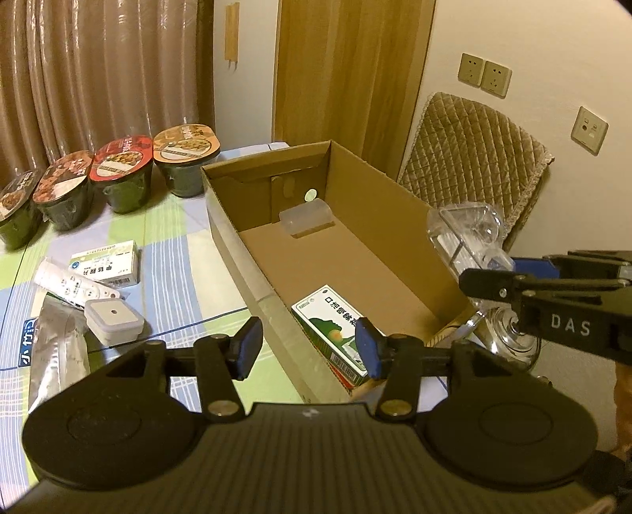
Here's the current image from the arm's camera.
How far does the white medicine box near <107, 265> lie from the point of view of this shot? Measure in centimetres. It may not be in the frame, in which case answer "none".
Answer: Looks like 35.4 centimeters.
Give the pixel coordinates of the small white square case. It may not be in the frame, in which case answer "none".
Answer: <113, 318>
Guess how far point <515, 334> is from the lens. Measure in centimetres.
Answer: I'd say 52.7 centimeters.
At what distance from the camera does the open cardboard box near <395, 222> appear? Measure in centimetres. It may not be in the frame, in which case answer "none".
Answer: Somewhere near 38.2 centimeters.
